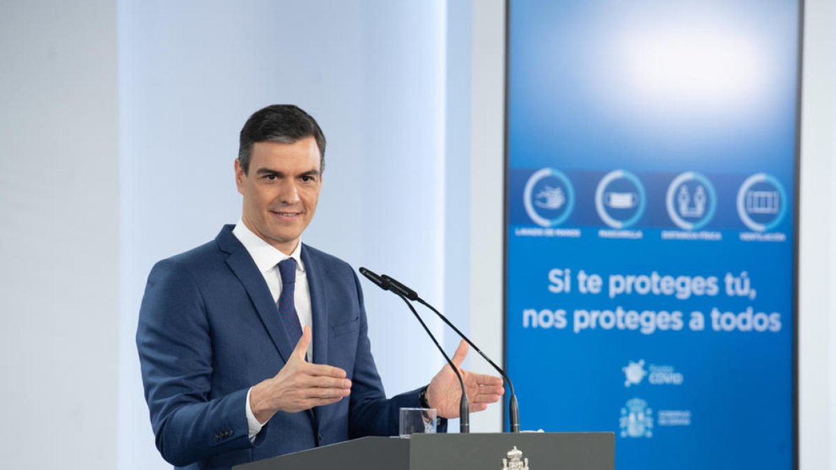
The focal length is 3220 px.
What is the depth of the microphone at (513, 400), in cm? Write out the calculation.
Edge pixels: (370, 271), (519, 431)
Actual size across the line of sight: about 32.0 cm
Apparent size = sqrt((519 - 370)^2 + (431 - 271)^2) = 219 px
Depth = focal length * actual size / apparent size = 3220 * 32.0 / 219 = 470.5 cm
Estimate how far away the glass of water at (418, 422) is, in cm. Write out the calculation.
Edge pixels: (399, 422), (437, 422)
Actual size across the line of sight: about 5.5 cm
Apparent size = 437 - 399 = 38 px
Depth = focal length * actual size / apparent size = 3220 * 5.5 / 38 = 466.1 cm
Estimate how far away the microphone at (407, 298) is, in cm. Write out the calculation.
Edge pixels: (365, 268), (469, 432)
Actual size across the line of sight: about 28.5 cm
Apparent size = sqrt((469 - 365)^2 + (432 - 268)^2) = 194 px
Depth = focal length * actual size / apparent size = 3220 * 28.5 / 194 = 473.0 cm
